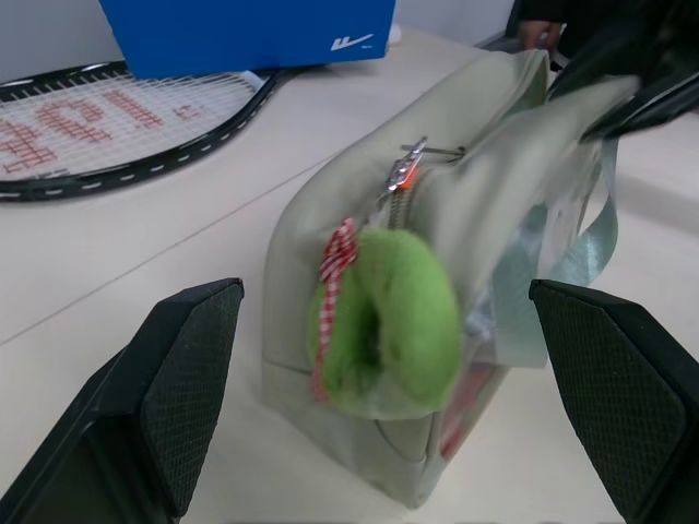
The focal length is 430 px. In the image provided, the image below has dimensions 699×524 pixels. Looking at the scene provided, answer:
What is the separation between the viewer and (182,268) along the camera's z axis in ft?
0.998

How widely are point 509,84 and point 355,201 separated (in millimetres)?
117

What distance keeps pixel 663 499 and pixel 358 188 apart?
116 millimetres

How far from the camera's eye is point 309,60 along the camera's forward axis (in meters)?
0.528

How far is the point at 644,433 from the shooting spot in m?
0.064

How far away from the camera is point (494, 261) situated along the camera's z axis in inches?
4.94

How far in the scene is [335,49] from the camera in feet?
1.717

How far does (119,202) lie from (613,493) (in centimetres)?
37.5

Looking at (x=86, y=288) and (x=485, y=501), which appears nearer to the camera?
(x=485, y=501)

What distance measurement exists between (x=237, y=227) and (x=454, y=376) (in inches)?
10.44

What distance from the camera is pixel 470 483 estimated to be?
211mm

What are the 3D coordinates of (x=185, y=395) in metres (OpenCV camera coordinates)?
(-0.026, 0.021, 0.069)

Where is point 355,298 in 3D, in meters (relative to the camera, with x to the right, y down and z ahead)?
(0.002, 0.010, 0.124)

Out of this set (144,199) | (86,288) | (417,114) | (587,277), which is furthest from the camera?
(144,199)

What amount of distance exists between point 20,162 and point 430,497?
0.414 m

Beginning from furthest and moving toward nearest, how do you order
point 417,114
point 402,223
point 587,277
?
point 587,277 > point 417,114 > point 402,223

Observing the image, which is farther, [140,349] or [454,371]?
[454,371]

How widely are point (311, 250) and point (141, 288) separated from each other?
0.194 meters

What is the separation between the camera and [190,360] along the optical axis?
0.235ft

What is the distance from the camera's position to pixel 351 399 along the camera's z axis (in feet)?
0.436

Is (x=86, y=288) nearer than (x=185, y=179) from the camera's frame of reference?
Yes

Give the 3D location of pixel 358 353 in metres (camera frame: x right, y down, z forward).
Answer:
(0.003, 0.027, 0.130)

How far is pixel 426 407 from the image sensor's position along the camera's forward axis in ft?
0.356
